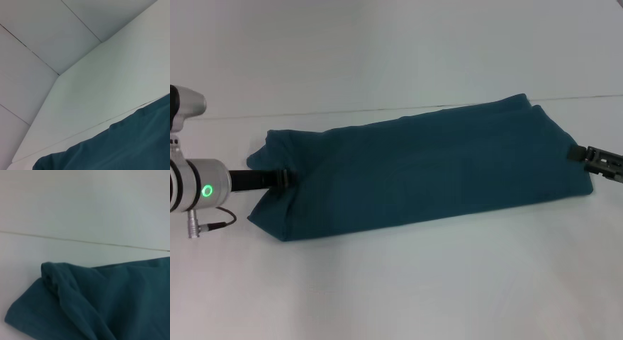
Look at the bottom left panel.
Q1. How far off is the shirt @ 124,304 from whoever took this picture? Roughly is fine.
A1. 29cm

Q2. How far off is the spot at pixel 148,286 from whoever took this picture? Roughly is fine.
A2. 33cm

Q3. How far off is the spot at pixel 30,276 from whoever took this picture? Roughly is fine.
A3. 26cm

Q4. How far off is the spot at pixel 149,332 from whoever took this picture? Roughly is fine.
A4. 28cm

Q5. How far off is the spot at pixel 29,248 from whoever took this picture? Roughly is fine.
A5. 29cm

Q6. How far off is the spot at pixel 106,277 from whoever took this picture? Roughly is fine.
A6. 30cm

